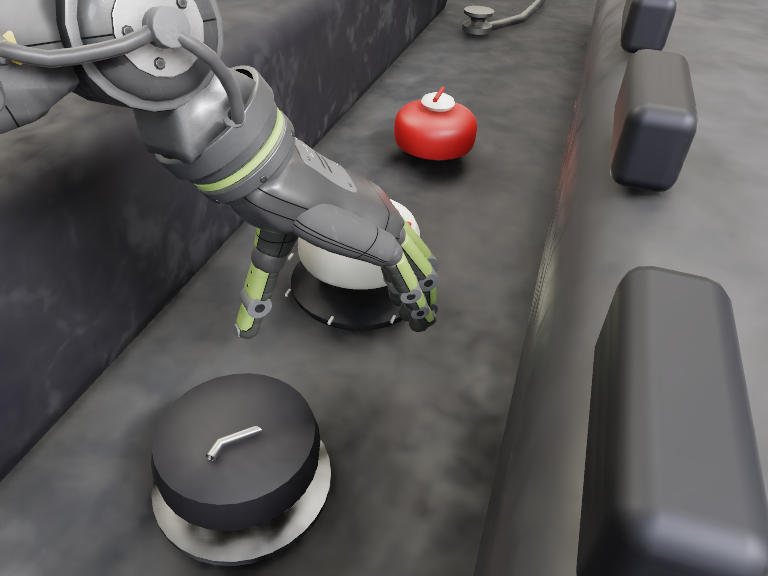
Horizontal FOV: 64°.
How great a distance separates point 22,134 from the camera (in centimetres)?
38.4

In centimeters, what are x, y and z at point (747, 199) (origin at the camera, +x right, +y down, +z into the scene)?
(16.7, -4.1, 28.0)

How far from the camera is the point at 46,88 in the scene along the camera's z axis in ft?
0.754

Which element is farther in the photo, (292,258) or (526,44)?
(526,44)

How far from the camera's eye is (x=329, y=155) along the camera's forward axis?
0.760 metres

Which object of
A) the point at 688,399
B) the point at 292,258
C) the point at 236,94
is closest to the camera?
the point at 688,399

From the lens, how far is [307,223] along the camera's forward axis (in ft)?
1.048

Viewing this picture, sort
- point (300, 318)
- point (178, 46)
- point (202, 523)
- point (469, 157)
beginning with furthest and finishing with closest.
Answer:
1. point (469, 157)
2. point (300, 318)
3. point (202, 523)
4. point (178, 46)

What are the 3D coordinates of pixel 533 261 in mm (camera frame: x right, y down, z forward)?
(149, -26, 607)

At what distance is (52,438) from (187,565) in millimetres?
144

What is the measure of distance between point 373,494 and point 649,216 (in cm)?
24.7

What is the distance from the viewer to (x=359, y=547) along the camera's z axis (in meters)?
0.372

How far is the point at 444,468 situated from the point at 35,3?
344 millimetres

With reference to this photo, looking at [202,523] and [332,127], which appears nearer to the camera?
[202,523]

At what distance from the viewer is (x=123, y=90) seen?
0.244m

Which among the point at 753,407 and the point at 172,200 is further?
the point at 172,200

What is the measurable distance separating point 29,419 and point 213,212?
0.775ft

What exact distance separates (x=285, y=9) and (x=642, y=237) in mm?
507

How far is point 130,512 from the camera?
0.383m

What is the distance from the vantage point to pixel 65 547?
0.364 metres

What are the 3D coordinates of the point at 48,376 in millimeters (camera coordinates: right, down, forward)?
(-222, 59, 404)

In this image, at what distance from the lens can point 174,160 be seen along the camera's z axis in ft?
0.941

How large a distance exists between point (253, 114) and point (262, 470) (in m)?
0.193
